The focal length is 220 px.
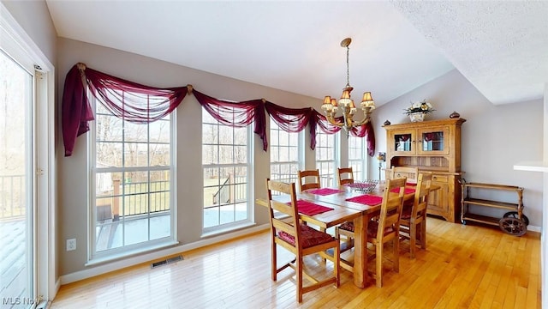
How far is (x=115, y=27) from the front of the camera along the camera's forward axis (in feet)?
7.25

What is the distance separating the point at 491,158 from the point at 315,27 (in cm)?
391

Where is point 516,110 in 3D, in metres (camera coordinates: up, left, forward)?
(0.73, -4.01, 3.71)

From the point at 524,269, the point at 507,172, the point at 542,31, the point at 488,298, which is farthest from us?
the point at 507,172

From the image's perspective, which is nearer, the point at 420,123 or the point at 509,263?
the point at 509,263

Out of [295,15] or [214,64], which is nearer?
[295,15]

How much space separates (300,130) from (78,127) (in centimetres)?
307

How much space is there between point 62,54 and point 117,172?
1265mm

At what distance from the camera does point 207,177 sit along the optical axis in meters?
3.20

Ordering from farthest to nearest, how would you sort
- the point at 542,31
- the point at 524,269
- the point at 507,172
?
the point at 507,172, the point at 524,269, the point at 542,31

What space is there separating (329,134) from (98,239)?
157 inches

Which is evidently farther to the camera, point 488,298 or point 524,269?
point 524,269

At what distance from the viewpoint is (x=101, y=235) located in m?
2.50

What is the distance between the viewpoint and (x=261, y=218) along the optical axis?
3.67 meters

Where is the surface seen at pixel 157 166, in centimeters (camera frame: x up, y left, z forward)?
(-14, 145, 280)

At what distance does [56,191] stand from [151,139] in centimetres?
101

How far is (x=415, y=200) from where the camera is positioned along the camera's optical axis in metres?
2.57

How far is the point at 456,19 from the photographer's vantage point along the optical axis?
1.49 m

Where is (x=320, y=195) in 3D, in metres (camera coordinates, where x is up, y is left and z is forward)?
(-0.48, -0.56, 2.67)

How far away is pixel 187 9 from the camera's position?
7.02 feet

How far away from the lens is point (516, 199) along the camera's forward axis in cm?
374

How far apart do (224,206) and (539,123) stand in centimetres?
506

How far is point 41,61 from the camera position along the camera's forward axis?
68.8 inches
